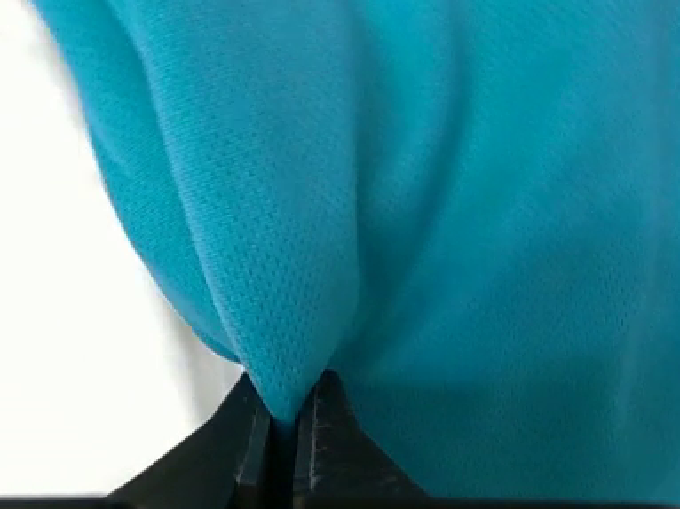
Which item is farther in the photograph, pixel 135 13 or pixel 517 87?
pixel 517 87

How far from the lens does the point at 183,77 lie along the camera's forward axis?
0.382 ft

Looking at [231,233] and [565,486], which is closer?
[231,233]

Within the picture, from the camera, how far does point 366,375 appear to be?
0.15 m

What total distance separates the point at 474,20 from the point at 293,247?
0.223 feet

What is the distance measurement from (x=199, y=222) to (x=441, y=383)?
7.0 cm

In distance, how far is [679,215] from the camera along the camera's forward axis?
16.1cm

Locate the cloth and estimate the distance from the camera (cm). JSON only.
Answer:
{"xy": [529, 139], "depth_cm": 15.3}

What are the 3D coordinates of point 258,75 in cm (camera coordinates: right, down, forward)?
(-1.4, -3.1, 12.1)

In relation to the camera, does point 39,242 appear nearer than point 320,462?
No

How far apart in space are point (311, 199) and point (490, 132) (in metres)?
0.05

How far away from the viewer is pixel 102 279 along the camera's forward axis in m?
0.29

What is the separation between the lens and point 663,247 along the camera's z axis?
0.16 meters

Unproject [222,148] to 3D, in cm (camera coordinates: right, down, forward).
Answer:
(-1.9, -1.7, 11.6)

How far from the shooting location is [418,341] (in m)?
0.15

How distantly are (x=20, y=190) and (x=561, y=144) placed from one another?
250mm

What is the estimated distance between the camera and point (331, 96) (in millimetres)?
131

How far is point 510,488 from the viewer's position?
0.16m
